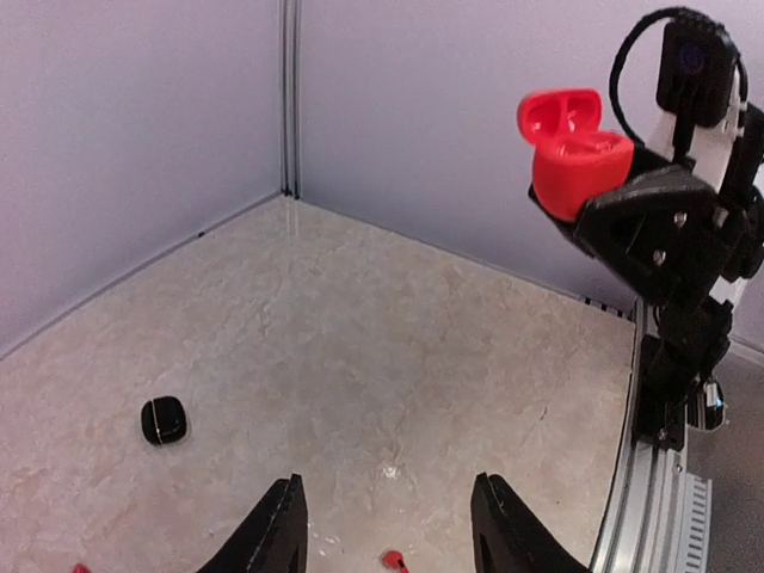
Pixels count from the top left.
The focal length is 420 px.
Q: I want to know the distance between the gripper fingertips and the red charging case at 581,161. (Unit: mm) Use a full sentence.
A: The red charging case at 581,161 lies roughly 121 mm from the fingertips.
